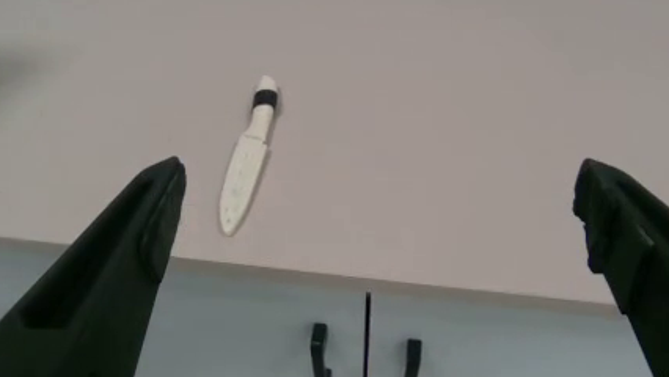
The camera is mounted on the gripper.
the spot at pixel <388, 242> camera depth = 377 mm
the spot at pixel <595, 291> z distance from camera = 346 mm
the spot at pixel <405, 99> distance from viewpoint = 489 mm
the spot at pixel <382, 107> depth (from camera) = 480 mm
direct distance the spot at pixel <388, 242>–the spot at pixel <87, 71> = 377 mm
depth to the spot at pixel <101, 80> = 526 mm
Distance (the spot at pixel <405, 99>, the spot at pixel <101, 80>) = 311 mm
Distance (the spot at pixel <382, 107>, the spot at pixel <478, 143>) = 96 mm
